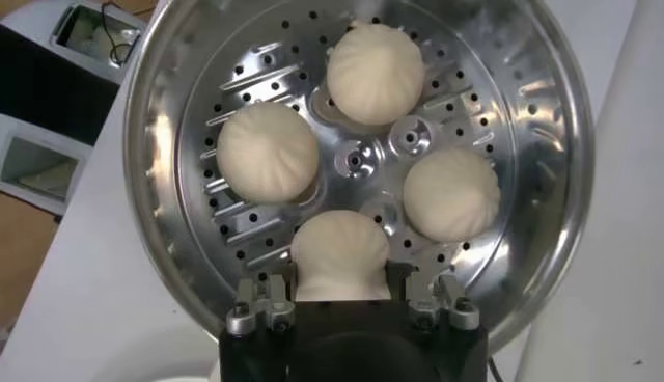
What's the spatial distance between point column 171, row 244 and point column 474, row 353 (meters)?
0.210 m

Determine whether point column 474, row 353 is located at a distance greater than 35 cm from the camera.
no

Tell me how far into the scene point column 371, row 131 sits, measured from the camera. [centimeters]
27.5 cm

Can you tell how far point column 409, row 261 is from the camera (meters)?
0.282 m

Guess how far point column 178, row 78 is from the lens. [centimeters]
24.1 cm

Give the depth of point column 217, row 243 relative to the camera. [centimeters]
26.7 cm

